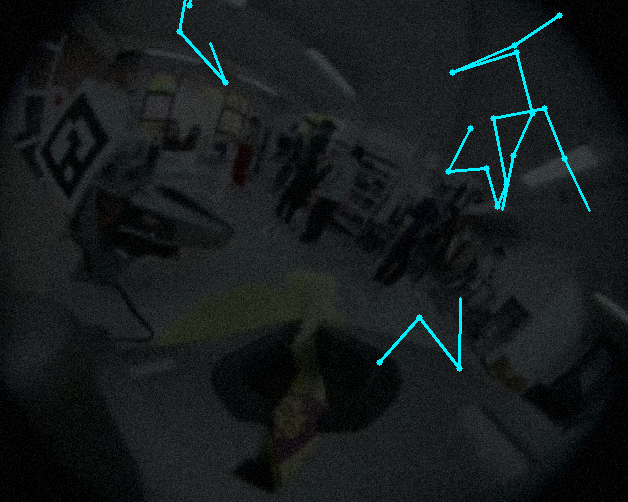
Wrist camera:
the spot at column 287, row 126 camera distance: 4.50 m
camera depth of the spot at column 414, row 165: 2.51 m
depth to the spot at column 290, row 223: 2.57 m
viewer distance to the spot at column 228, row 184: 2.91 m
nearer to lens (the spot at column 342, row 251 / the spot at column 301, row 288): the spot at column 301, row 288
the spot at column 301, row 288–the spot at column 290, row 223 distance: 2.52 m
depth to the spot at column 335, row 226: 3.37 m
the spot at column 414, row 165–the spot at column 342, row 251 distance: 2.41 m
